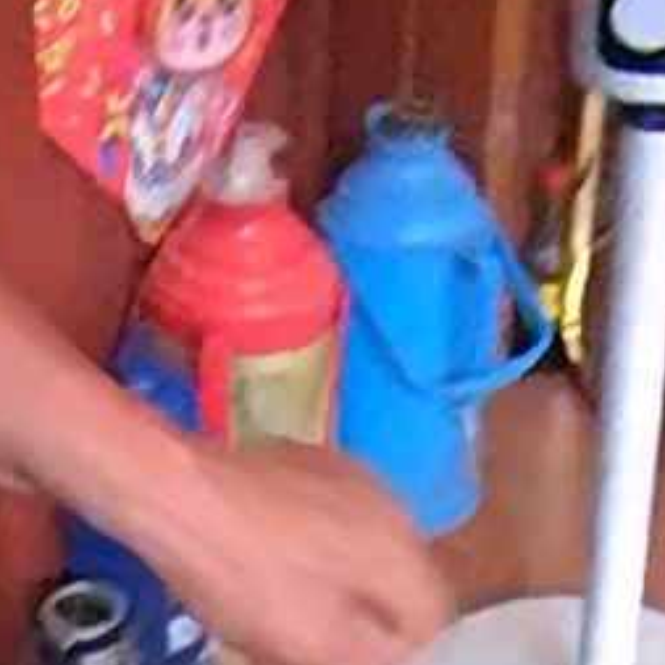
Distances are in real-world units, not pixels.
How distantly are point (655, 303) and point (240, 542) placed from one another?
484 mm

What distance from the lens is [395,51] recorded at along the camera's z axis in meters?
1.314

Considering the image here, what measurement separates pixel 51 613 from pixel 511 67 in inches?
24.29

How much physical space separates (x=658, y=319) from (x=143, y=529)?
51.2 cm

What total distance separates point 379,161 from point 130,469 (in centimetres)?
66.9

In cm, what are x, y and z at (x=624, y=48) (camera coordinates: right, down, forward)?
(15.8, -15.3, 80.0)

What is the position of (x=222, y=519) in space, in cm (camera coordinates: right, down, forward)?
(-3.8, 6.4, 52.7)

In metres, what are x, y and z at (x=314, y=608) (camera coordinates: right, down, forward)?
(-0.006, 0.098, 0.550)

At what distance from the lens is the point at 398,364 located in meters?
1.200

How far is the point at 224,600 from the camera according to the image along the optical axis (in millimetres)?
530

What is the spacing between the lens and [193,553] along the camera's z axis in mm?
526

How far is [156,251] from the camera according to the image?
1.106 metres

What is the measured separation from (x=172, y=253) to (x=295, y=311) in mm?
103

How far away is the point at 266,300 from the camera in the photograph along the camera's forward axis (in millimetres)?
1067

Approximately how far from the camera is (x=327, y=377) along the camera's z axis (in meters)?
1.120

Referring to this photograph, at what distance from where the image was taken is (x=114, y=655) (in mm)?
960

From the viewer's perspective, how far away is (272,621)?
53.3 cm
